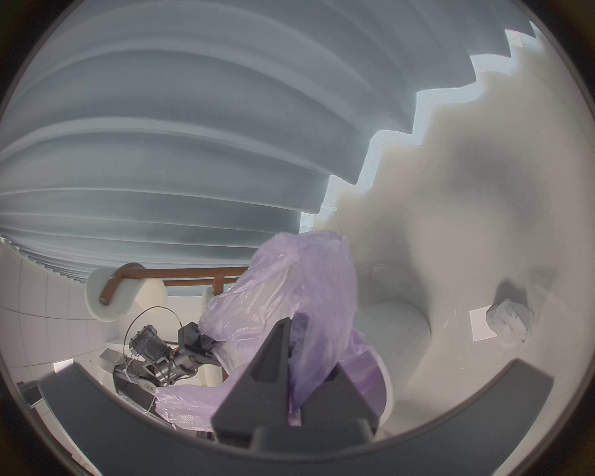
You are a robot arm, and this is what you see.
The camera sees the spot at (411, 364) at a depth of 19.0 centimeters.
The 3D distance between the spot at (282, 117) and the spot at (411, 364) comes to 53.0 centimeters.
From the lens, the spot at (387, 253) is about 40.3 centimeters away.
The Euclidean distance from the spot at (431, 197) to the spot at (387, 253) measures 18.1 centimeters.
Taking the spot at (282, 117) as the reference, the spot at (387, 145) is farther away by 10.5 centimeters.
Comparing how far the spot at (431, 197) and the spot at (212, 112) are from the camera, the nearer is the spot at (212, 112).
The straight-line distance between the spot at (212, 112) and the spot at (387, 145) is 46.0 centimeters.
